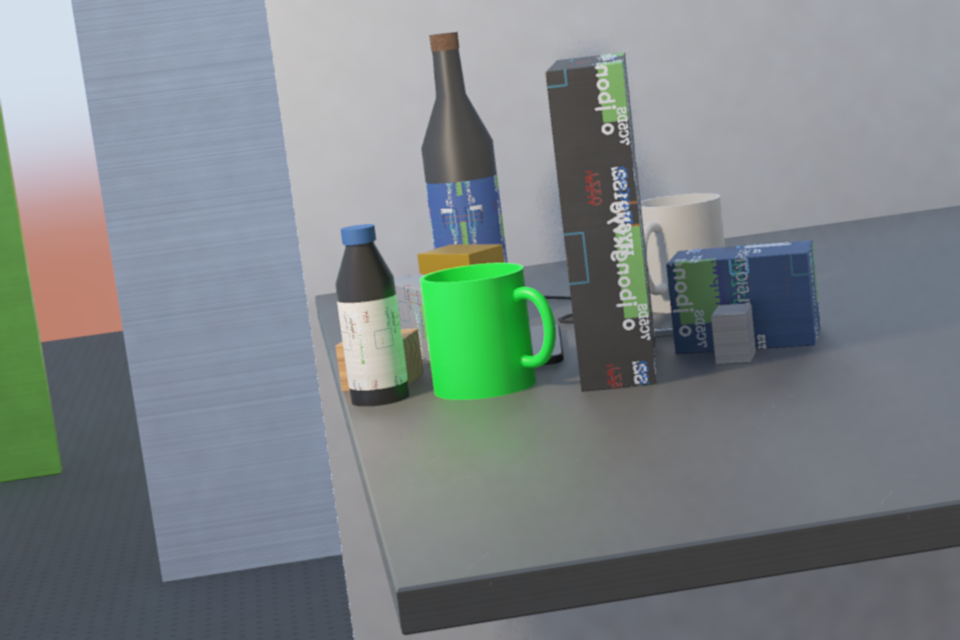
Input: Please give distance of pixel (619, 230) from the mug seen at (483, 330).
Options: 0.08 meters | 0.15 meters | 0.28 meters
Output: 0.15 meters
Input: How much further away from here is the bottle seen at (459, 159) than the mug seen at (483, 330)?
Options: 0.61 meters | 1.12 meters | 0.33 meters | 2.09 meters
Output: 0.33 meters
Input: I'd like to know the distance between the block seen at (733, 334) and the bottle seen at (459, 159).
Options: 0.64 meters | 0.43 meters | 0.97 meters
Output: 0.43 meters
